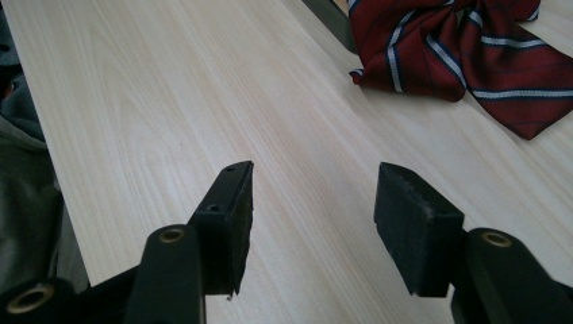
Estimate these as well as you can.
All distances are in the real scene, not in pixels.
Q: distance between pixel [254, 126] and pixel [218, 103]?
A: The 3D distance between pixel [254, 126] and pixel [218, 103] comes to 0.034 m.
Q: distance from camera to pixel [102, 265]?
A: The depth of pixel [102, 265] is 0.193 m.
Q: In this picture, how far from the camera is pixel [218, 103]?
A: Relative to the camera, pixel [218, 103] sits at a depth of 0.213 m.
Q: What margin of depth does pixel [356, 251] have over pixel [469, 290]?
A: Along the optical axis, pixel [356, 251] is offset behind pixel [469, 290] by 0.105 m.
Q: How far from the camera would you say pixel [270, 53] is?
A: Looking through the camera, pixel [270, 53] is about 0.218 m away.
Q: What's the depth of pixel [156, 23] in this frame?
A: The picture puts pixel [156, 23] at a depth of 0.245 m.
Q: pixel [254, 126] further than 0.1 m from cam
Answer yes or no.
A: yes
